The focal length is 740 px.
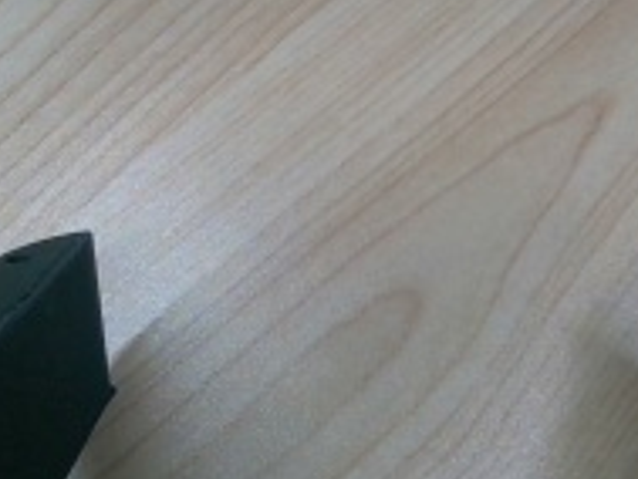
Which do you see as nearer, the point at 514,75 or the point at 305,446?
the point at 305,446

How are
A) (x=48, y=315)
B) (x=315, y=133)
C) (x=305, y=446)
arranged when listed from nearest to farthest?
(x=48, y=315) < (x=305, y=446) < (x=315, y=133)

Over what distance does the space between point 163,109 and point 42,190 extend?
0.024 meters

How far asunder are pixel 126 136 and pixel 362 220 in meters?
0.042

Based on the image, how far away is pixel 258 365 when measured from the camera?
10.3 cm

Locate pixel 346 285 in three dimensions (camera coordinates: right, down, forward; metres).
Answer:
(0.004, 0.007, 0.109)

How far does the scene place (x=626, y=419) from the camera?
0.099 m

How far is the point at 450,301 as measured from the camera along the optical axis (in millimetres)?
108

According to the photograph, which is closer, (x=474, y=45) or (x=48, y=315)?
(x=48, y=315)

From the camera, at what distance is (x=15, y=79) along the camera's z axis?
0.420ft

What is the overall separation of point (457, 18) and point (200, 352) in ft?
0.251

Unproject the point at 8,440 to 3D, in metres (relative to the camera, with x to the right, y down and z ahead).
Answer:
(-0.029, 0.019, 0.067)

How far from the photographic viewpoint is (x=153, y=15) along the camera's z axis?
0.135 m

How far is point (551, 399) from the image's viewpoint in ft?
0.329

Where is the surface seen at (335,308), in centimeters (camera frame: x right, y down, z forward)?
(0.2, 1.0, 10.7)

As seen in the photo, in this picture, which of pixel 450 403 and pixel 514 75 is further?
pixel 514 75

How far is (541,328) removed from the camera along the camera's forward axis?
0.106m

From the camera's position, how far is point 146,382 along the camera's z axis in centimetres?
10.2

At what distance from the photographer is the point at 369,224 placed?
4.49 inches

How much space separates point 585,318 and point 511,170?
0.027m

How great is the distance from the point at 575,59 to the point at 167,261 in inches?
3.11

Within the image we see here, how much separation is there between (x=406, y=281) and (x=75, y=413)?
5.1 cm

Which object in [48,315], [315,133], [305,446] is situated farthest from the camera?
[315,133]
